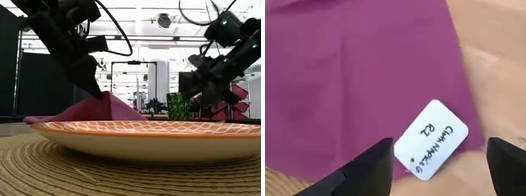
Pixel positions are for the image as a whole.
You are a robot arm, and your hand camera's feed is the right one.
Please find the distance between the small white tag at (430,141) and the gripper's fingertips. around 2.2 inches
